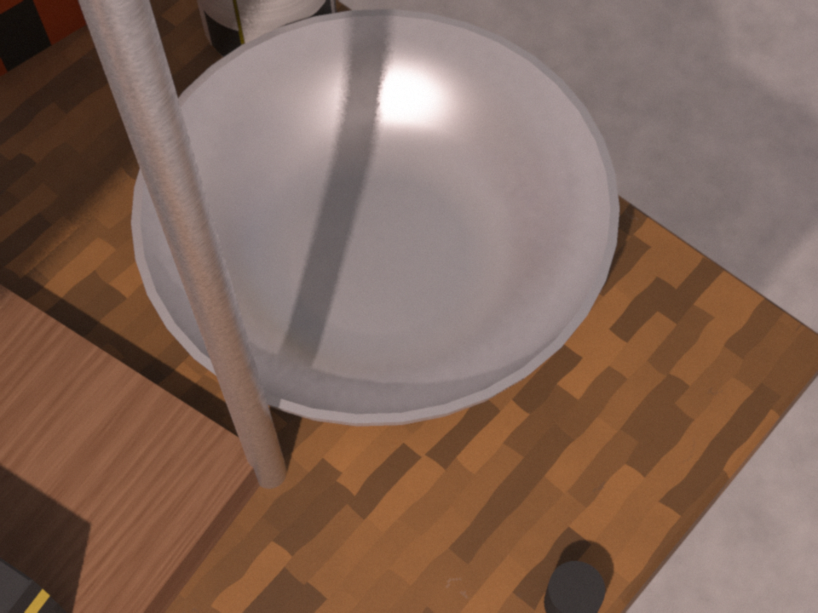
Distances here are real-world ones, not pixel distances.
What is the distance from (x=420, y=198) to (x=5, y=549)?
0.187 m

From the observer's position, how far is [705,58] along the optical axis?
59.02 inches

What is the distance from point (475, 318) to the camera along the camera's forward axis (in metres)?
0.435

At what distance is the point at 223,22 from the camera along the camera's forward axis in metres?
0.467

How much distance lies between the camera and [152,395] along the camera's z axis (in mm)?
409

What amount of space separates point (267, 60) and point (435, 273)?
99mm

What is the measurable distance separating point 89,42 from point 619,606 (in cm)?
29.8

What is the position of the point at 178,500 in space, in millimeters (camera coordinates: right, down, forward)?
(-72, 61, 392)

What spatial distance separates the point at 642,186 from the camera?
1.416 m

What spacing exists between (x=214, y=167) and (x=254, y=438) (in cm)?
12.0

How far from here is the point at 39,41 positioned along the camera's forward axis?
0.492 metres

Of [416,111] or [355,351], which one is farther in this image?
[416,111]

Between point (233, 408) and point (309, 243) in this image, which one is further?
point (309, 243)

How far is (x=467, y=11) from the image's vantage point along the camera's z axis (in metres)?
1.538

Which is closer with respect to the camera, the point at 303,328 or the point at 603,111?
the point at 303,328

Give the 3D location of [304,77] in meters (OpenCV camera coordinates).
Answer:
(-0.038, -0.084, 0.461)

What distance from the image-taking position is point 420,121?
1.530ft

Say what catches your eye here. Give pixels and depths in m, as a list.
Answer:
- bowl [391, 214]: 0.455 m
